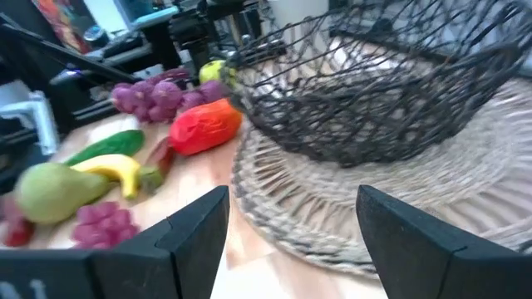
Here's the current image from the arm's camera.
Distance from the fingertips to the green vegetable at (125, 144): 44.2 cm.
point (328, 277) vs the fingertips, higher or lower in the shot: Lower.
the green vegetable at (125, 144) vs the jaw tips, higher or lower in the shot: Higher.
